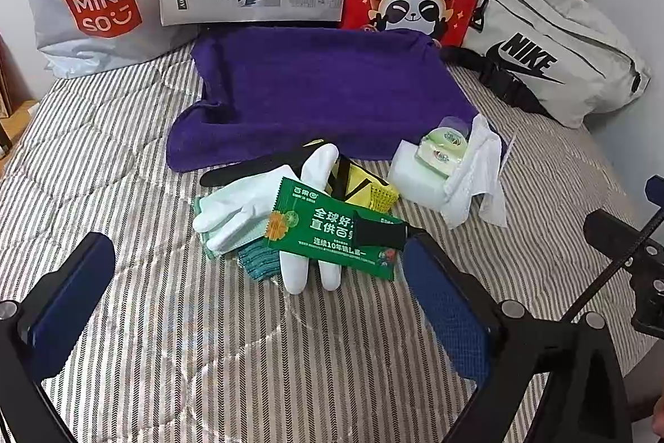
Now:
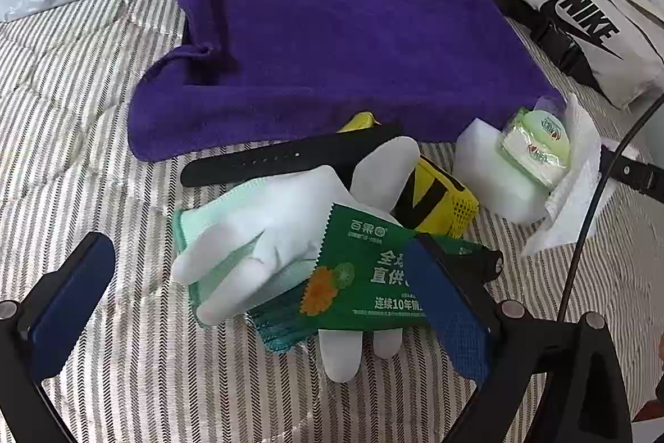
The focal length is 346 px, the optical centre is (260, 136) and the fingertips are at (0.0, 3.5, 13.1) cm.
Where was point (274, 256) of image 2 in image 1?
[252, 210]
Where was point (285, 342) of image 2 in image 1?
[261, 270]
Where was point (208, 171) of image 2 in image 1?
[218, 175]
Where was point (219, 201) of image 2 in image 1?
[221, 190]
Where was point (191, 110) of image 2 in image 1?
[208, 139]
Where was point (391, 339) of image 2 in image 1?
[332, 273]
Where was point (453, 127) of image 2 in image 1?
[387, 149]
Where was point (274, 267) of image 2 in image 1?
[251, 216]
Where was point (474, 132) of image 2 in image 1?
[401, 148]
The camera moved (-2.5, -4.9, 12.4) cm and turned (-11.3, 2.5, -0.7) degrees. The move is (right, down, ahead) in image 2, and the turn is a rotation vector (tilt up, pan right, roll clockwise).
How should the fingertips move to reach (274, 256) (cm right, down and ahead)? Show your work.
In image 1: (252, 210)
Lens distortion: small
Without the rotation = (252, 210) rotated by (11.3, -2.5, 0.7) degrees = (237, 141)
Parallax in y = 141 − 256 = -115 px
Pixels from centre = 141 − 136 = 5 px
Depth = (focal length × move down − pixels from centre × move ahead) / parallax = (346 × (-4.9) − 5 × 12.4) / (-115) = (-1695.4 − 62) / (-115) = -1757.4 / (-115) = 15.3 cm
Right of the camera ≈ 0.7 cm
Down from the camera ≈ 5.5 cm
Offset = (right, down, depth) − fingertips = (0.7, 5.5, 15.3) − (0.0, 3.5, 13.1) = (0.7, 2.0, 2.2) cm
Is that point where the fingertips would close? no
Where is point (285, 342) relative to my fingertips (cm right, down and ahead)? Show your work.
In image 1: (261, 270)
Lens distortion: too large to triangulate
Depth by eye ≈ 15.0 cm
Right of the camera ≈ 1.2 cm
Down from the camera ≈ 10.2 cm
Offset = (right, down, depth) − fingertips = (1.2, 10.2, 15.0) − (0.0, 3.5, 13.1) = (1.2, 6.7, 1.9) cm
Is that point where the fingertips would close? no
